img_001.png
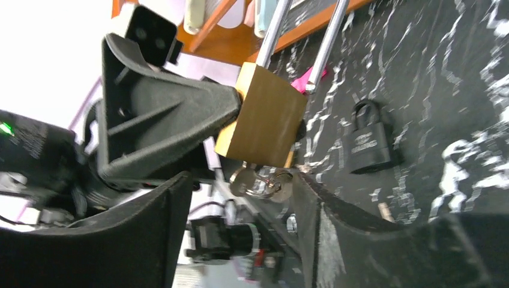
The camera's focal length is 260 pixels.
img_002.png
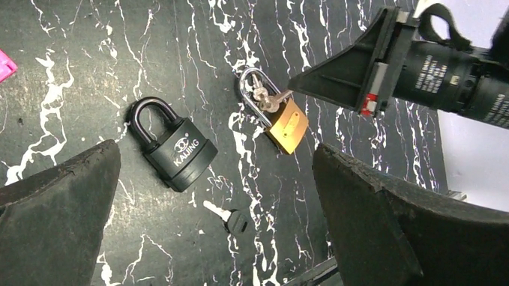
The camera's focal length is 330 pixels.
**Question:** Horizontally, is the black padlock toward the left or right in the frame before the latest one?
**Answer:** right

